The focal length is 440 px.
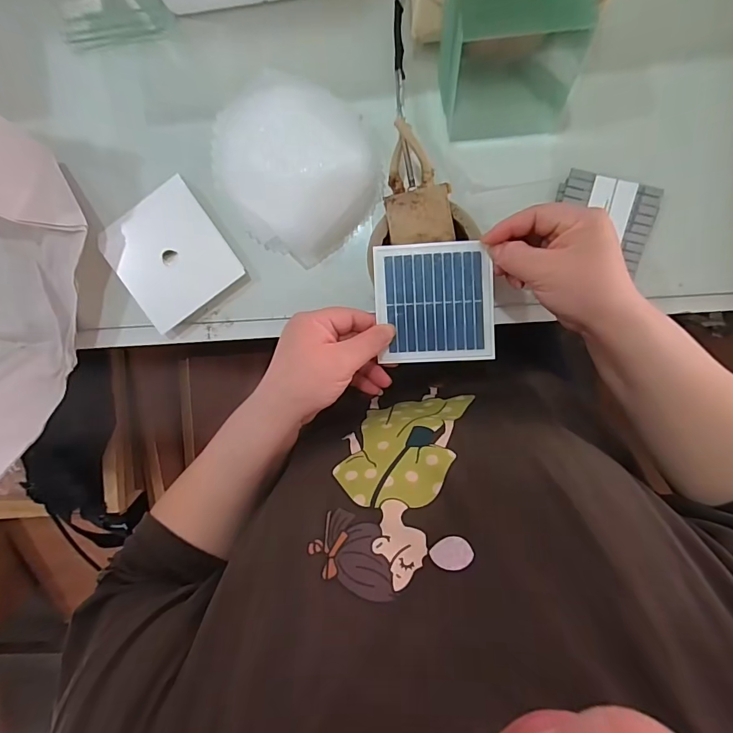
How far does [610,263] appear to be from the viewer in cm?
29.7

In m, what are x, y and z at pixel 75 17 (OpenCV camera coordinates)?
(-0.257, -0.307, 0.391)

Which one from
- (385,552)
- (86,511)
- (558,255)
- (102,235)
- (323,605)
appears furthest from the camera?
(86,511)

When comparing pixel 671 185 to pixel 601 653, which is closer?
pixel 601 653

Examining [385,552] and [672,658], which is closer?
[672,658]

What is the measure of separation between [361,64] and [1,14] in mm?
354

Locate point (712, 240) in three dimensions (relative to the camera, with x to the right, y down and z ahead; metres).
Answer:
(0.298, -0.108, 0.377)

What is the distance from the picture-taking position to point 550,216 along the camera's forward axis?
0.31 m

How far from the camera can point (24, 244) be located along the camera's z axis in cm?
40.3

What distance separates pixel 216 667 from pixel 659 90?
529 millimetres

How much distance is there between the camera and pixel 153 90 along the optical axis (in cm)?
39.8

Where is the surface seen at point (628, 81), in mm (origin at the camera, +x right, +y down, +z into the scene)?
(224, -244, 378)

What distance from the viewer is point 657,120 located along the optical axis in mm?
376

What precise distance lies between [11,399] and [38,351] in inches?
1.92

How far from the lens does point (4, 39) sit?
0.43 metres

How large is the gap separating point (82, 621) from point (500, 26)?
536 mm

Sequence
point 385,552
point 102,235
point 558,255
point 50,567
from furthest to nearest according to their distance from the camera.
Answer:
point 50,567
point 102,235
point 558,255
point 385,552

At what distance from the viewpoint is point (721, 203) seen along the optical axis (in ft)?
1.24

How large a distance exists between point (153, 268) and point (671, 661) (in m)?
0.44

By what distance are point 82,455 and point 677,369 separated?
27.49 inches

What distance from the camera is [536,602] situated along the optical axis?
0.700ft

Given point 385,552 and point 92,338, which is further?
point 92,338

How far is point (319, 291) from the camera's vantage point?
408mm
